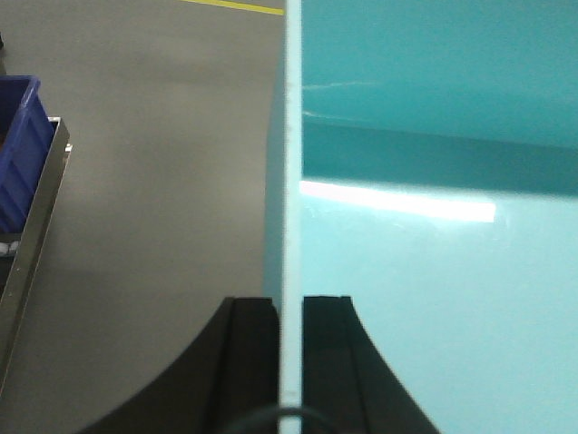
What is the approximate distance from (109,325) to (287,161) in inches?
47.20

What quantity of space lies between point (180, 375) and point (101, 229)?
1.43 meters

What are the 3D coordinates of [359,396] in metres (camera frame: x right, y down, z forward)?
(0.012, 0.031, 0.079)

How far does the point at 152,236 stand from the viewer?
142.0cm

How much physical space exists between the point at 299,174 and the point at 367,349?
0.142 feet

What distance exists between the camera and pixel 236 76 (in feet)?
6.42

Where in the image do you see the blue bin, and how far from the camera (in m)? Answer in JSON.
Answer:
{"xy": [434, 272], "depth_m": 0.220}

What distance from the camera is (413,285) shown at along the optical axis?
0.717ft

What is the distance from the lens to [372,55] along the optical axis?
23.9 cm

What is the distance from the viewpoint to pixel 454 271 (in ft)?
0.72

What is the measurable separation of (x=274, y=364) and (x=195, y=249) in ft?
4.49

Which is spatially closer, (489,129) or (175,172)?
(489,129)

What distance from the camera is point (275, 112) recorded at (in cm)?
14.6

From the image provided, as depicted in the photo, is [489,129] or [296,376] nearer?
[296,376]

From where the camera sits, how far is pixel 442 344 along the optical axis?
215mm

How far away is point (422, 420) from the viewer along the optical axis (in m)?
0.07

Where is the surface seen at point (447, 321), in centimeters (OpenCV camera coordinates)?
(7.5, 4.9, 21.7)

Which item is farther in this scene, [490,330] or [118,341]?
[118,341]
